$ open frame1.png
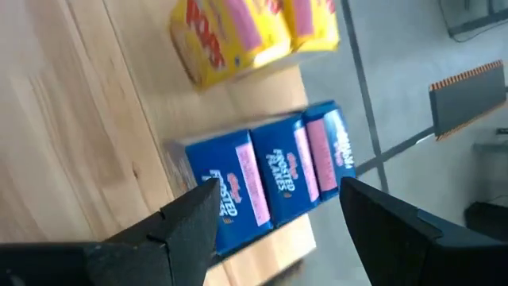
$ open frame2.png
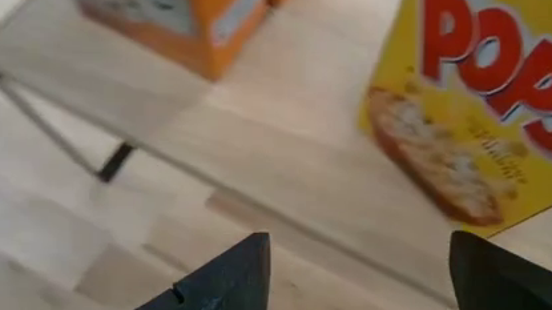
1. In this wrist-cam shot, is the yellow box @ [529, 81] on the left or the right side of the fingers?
right
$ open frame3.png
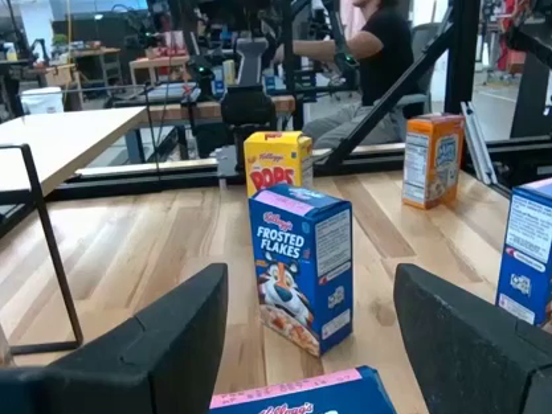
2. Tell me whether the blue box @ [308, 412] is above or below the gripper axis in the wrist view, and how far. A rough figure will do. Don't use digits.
down by two inches
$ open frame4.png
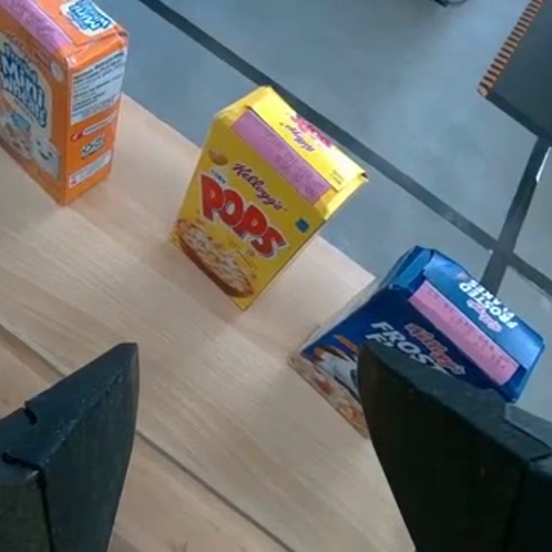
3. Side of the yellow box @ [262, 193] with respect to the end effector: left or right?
right
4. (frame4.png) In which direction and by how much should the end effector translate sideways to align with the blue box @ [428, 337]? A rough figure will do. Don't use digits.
right by four inches
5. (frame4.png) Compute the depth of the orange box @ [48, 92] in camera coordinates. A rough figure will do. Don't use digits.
ten inches
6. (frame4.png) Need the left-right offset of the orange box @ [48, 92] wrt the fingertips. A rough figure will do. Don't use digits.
left by four inches
